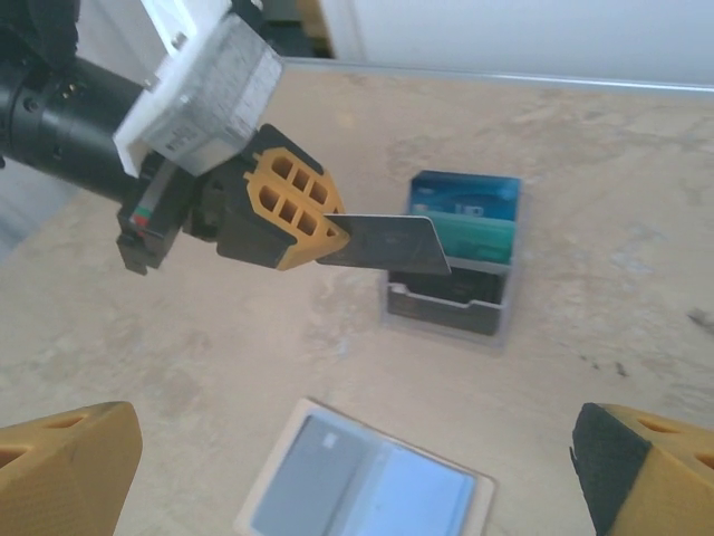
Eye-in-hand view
Give me the depth of the card holder at x=446, y=304.
34.5 centimetres
Quick one: depth of the grey card at x=385, y=243?
23.2 centimetres
I need to know: is point x=534, y=88 nearer the camera than point x=264, y=225 is? Reply YES or NO.
NO
What is the distance between the camera and point x=95, y=472?
8.0 centimetres
How far away does point x=151, y=266 sit from the point where this was shot?
20.6 centimetres
Report the depth value at point x=472, y=155.
49.1 centimetres
Estimate the camera's range to point x=306, y=65.
73.0 centimetres
Is point x=557, y=364 out past 50 centimetres from the camera? Reply YES or NO.
NO
